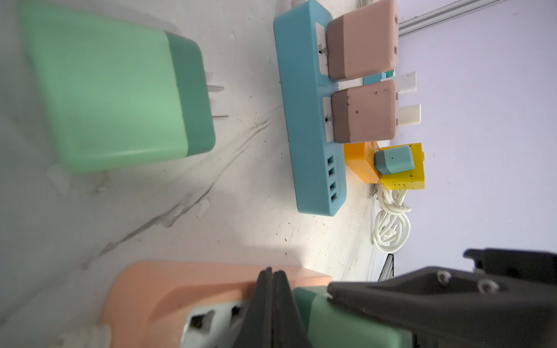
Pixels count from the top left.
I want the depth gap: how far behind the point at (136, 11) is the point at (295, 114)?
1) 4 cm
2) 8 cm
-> 2
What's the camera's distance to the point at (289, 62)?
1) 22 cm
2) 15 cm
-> 2
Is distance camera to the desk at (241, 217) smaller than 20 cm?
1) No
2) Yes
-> 2
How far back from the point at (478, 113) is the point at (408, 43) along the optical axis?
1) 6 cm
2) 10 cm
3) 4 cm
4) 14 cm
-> 2
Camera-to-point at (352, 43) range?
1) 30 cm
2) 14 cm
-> 2
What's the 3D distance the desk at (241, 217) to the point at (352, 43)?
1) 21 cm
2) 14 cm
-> 2
